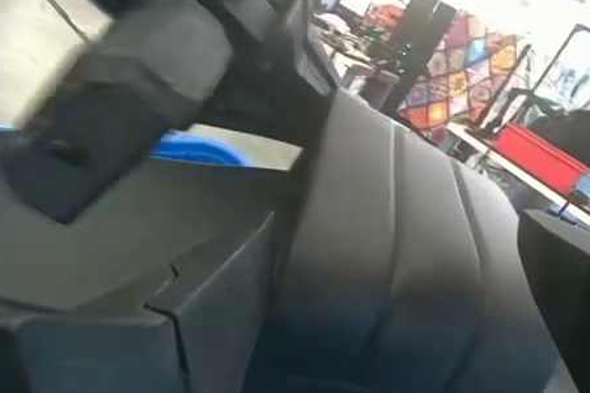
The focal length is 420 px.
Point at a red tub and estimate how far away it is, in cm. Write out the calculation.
Pixel: (525, 149)
Edge pixels: (500, 134), (575, 181)
Size in the image = √((575 − 500)² + (181 − 134)²) = 89 px
Real size ≈ 52.9 cm
Depth = focal length × real size / size in the image = 420 × 52.9 / 89 = 249.6 cm
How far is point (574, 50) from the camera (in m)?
3.098
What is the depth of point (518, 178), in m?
2.661
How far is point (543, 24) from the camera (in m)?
3.321
